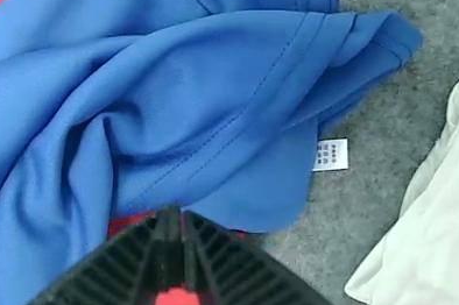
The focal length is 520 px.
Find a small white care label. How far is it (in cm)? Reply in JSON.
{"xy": [331, 149], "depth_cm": 23.8}
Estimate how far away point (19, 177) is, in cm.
19.0
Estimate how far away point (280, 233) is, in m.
0.26
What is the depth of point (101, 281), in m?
0.10
